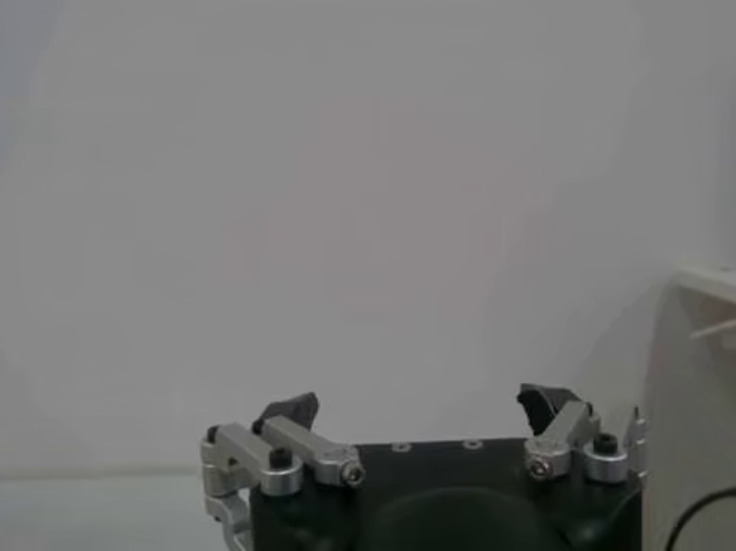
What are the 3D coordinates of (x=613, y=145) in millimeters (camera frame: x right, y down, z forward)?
(256, -135, 504)

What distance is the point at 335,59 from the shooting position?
0.494 m

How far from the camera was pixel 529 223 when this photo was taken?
1.699 feet

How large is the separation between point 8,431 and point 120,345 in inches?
6.32

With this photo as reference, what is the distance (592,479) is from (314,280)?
1.343ft

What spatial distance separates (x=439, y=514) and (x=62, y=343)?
0.538 metres

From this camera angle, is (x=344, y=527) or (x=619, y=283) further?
(x=619, y=283)

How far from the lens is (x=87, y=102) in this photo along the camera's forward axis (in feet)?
1.655

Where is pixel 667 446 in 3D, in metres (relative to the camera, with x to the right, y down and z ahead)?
(0.345, 0.197, 0.547)

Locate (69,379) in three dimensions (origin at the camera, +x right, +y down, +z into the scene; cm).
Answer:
(-32.0, 11.2, 54.8)

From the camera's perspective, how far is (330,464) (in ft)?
0.480

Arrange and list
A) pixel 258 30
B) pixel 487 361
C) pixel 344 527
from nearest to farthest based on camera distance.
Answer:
pixel 344 527, pixel 258 30, pixel 487 361

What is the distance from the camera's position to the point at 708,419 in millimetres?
516

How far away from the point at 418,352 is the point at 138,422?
0.318m

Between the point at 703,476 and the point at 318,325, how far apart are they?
0.457 meters

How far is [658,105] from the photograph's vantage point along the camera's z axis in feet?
1.629

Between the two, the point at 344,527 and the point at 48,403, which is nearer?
the point at 344,527

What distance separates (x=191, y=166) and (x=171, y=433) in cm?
29.1

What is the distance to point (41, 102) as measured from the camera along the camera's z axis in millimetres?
505

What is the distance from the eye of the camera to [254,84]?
49.9cm

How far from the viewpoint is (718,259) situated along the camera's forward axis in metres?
0.520

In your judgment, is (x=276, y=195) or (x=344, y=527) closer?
(x=344, y=527)

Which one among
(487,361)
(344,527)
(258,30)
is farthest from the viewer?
(487,361)
